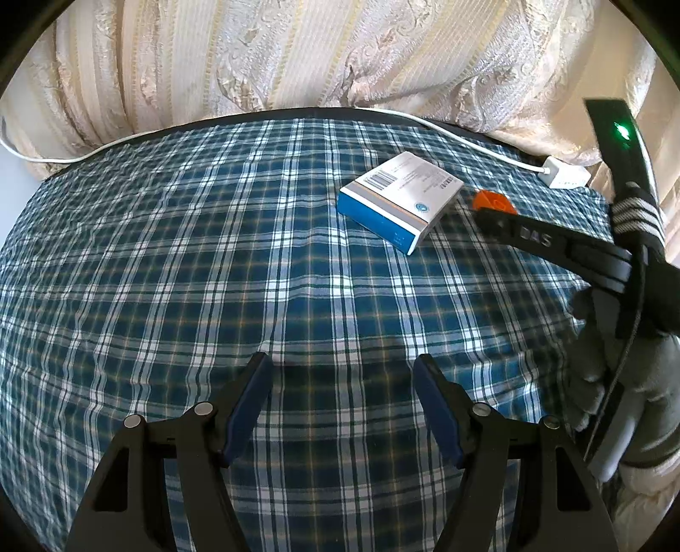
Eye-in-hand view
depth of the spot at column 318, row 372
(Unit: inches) Close to 4.8in.
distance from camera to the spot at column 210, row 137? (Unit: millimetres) Depth: 253mm.
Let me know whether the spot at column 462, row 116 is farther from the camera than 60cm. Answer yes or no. No.
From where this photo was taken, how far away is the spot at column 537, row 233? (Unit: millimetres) The camera is 109mm from the spot at column 537, row 233.
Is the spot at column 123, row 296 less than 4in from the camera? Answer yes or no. No.
